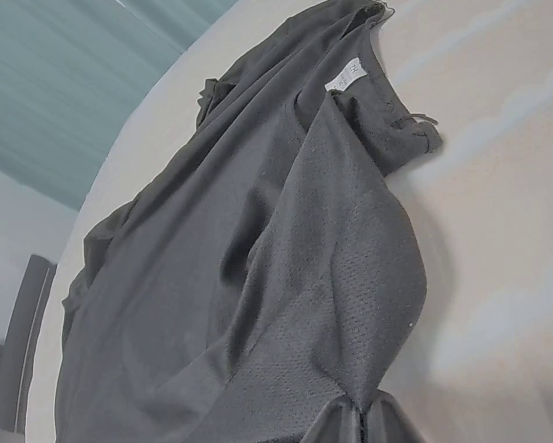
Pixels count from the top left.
(1) Looking at this photo, what's the depth of the surface at (219, 9)? A rough figure will do.
Solution: 132 centimetres
(2) What's the distance to the surface at (528, 256) from the camera position? A rough figure will do.
Solution: 8 centimetres
(3) What's the depth of the surface at (527, 293) in this frame? A rough figure will do.
Solution: 7 centimetres
(4) Which is nearer in depth, the surface at (295, 19) or the surface at (336, 303)?
Solution: the surface at (336, 303)
(5) Guess how far the surface at (106, 20) is from the lens. A rough figure will do.
Solution: 132 centimetres
(6) How far into the scene is the surface at (503, 302), counting from the camera? A rough figure will do.
Solution: 8 centimetres
